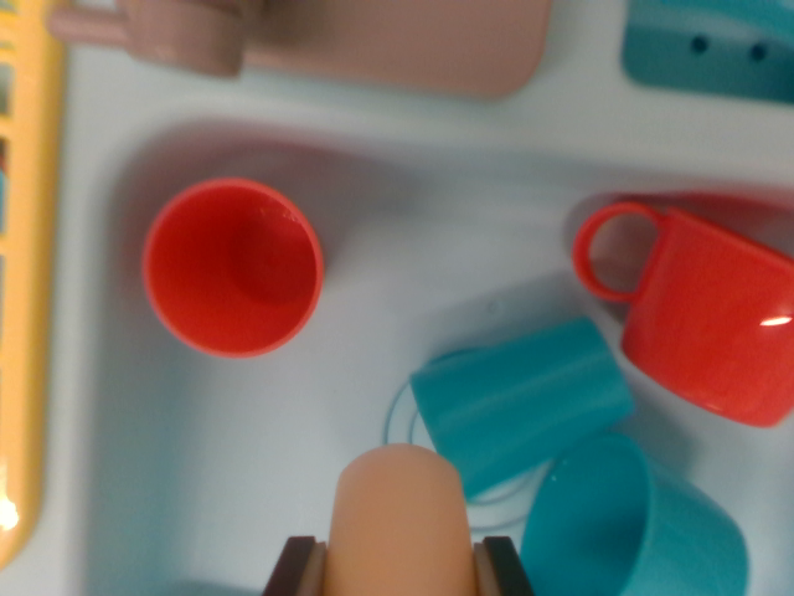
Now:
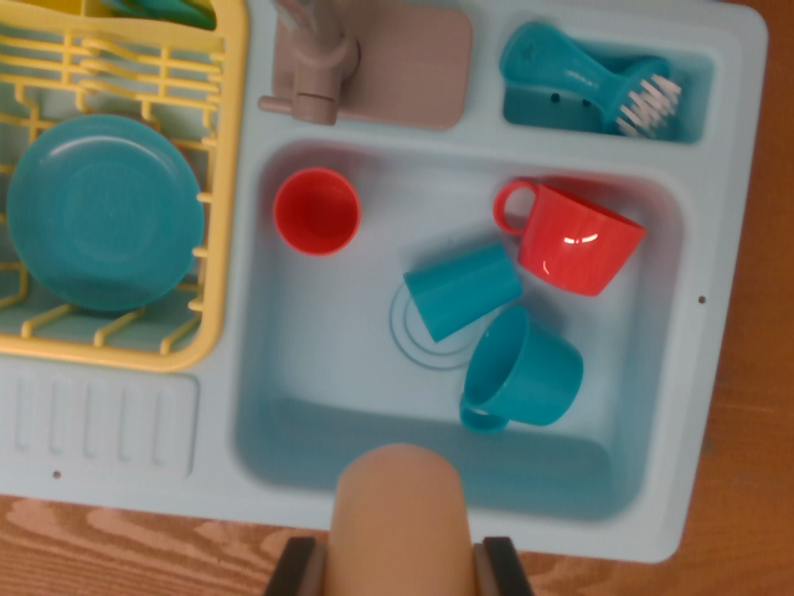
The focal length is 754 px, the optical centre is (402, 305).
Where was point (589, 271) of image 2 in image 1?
[774, 381]
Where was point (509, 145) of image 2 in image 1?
[629, 133]
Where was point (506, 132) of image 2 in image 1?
[627, 101]
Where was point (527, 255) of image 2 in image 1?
[643, 342]
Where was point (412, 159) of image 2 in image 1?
[424, 163]
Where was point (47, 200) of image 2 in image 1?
out of view
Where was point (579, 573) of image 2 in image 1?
out of view
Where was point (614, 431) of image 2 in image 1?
out of view
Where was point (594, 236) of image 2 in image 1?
[786, 317]
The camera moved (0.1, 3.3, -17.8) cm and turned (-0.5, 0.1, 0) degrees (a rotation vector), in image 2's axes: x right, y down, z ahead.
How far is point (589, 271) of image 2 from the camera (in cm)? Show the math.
Same point in image 1: (774, 381)
Lens distortion: small
Corrected for the turn = (774, 381) rotated by (0.5, -0.1, 0) degrees = (772, 374)
Disparity in x = 772 - 589 = 183 px
Pixels from centre = 772 - 402 = 370 px
Depth = (focal length × move right - pixels from centre × move ahead) / disparity = (754 × 0.1 - 370 × (-17.8)) / 183 = (75.4 - (-6586)) / 183 = 6661.4 / 183 = 36.4 cm
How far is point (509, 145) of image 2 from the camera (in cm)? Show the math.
Same point in image 1: (629, 133)
Lens distortion: small
Corrected for the turn = (629, 133) rotated by (0.5, -0.1, 0) degrees = (628, 126)
Disparity in x = 628 - 509 = 119 px
Pixels from centre = 628 - 402 = 226 px
Depth = (focal length × move right - pixels from centre × move ahead) / disparity = (754 × 0.1 - 226 × (-17.8)) / 119 = (75.4 - (-4022.8)) / 119 = 4098.2 / 119 = 34.4 cm
